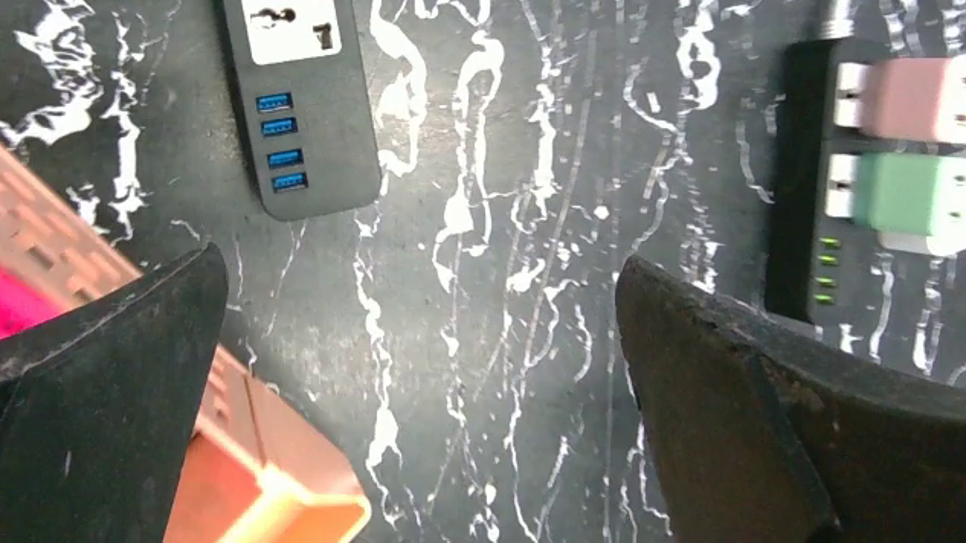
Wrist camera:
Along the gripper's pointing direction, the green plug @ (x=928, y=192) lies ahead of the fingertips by 12.1 centimetres.
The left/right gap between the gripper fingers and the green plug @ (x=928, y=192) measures 25.1 centimetres to the right.
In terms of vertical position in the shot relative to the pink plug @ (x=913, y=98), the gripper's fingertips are further down.
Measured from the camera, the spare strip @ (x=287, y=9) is 25.4 centimetres away.
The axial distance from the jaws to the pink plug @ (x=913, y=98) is 16.0 centimetres.
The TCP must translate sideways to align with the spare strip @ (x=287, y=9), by 5.1 centimetres to the left.
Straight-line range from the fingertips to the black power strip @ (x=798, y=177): 30.3 centimetres.
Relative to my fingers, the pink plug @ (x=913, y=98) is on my right.
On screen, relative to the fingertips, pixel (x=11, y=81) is higher.
